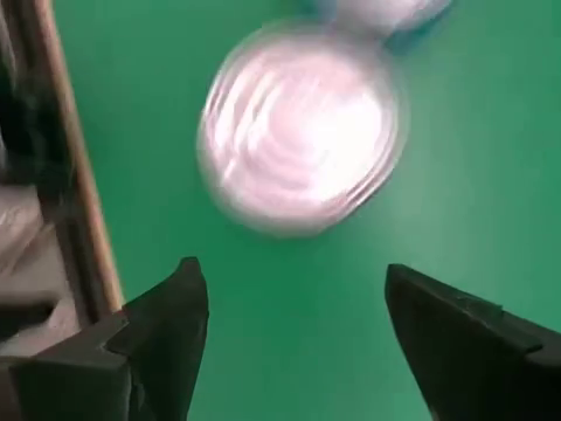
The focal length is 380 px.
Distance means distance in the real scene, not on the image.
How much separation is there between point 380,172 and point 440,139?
0.04 m

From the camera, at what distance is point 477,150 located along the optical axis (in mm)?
203

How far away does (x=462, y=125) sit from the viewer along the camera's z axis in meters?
0.20

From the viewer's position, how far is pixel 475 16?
20.9 cm

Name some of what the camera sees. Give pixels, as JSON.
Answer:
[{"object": "green side label", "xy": [299, 126]}]

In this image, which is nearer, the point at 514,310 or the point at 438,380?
the point at 438,380

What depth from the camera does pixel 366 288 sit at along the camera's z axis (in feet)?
0.64

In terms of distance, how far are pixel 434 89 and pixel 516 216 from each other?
3.14 inches

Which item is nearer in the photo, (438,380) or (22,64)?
(438,380)

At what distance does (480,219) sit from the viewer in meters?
0.20

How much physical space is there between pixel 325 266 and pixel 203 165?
0.08 metres

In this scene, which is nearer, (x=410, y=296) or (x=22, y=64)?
(x=410, y=296)

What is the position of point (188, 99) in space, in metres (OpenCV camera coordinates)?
(-0.049, -0.059, 0.201)

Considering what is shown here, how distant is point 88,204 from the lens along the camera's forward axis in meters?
0.19

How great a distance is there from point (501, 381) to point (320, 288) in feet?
0.43

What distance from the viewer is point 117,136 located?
0.20m

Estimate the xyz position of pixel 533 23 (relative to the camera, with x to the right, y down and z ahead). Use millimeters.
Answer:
(138, -102, 210)

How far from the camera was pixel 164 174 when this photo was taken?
19.7 cm
